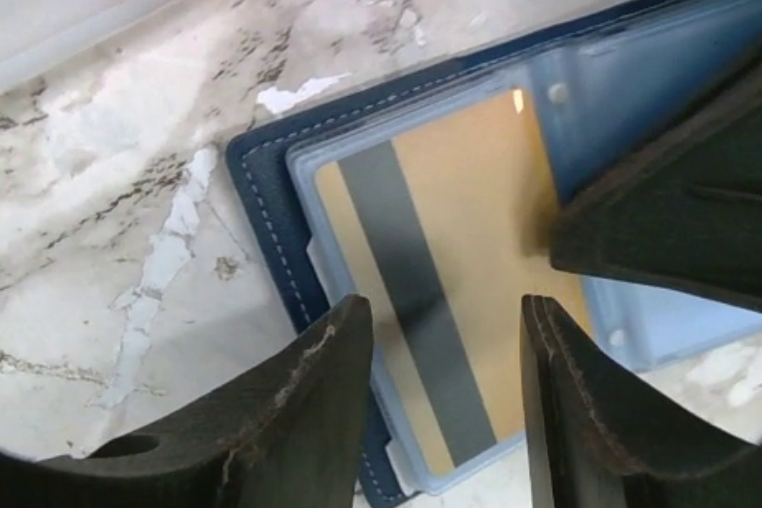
Q: Image-frame direction for moving the navy card holder @ (269, 231) into line with the gripper: left or right?
A: right
Q: If the gold credit card @ (470, 205) were picked up and set down at the navy card holder @ (269, 231), which way would it have moved across the image: left or right?
A: left
